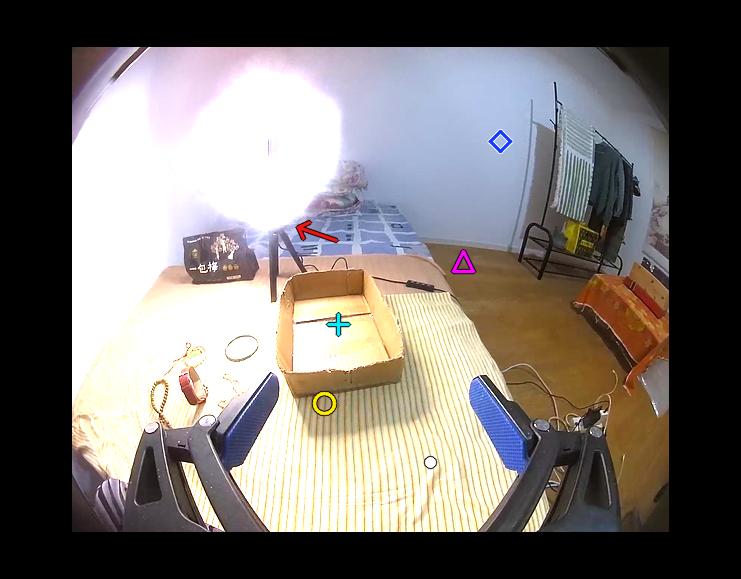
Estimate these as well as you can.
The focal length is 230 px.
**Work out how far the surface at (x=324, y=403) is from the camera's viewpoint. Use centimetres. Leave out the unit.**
29.8

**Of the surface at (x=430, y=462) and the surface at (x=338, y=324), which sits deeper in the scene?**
surface at (x=338, y=324)

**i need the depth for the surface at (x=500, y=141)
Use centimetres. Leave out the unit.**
129.9

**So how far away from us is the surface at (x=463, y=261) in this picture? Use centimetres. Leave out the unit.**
159.4

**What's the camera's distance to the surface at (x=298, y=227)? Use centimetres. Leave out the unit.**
103.2

